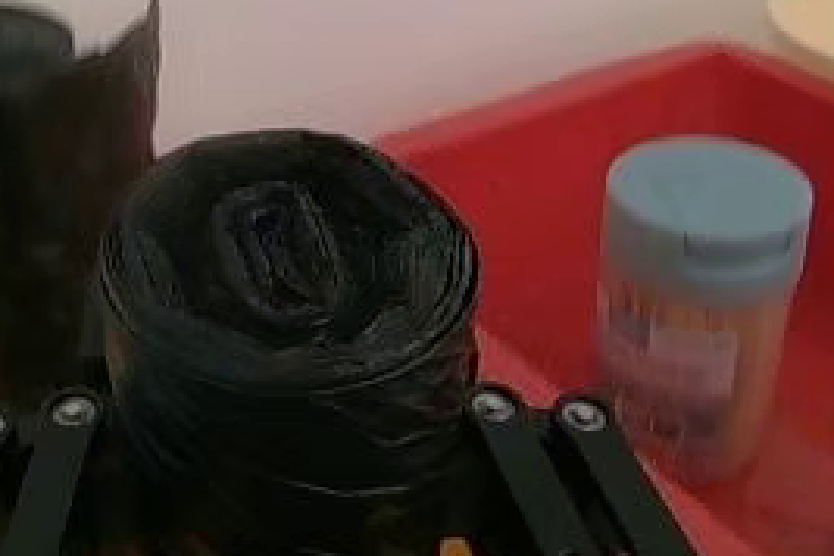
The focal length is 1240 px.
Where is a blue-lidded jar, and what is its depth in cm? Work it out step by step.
Pixel: (707, 213)
Edges: (598, 298), (788, 317)
Span in the image = sqrt((788 - 598)^2 + (317 - 298)^2) = 191 px
Actual span ≈ 4.6 cm
Depth = focal length * actual span / span in the image = 1240 * 4.6 / 191 = 29.9 cm
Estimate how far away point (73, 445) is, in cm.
14.4
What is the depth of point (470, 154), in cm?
38.0
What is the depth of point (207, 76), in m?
0.408
